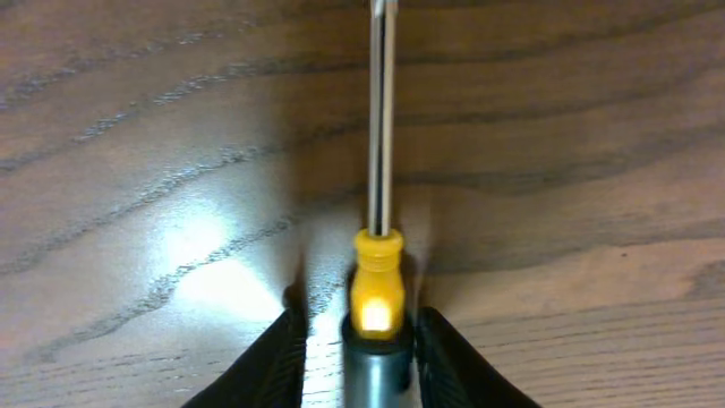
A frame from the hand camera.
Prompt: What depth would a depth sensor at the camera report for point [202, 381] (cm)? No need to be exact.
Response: 10 cm

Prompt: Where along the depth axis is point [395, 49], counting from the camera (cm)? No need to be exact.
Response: 7 cm

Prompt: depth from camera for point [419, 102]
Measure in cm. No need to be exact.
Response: 7 cm

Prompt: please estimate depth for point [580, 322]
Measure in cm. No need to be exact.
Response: 10 cm

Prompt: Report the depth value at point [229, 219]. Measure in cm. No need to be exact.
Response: 8 cm

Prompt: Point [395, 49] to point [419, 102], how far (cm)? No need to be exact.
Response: 1 cm

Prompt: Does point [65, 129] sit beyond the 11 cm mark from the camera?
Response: no

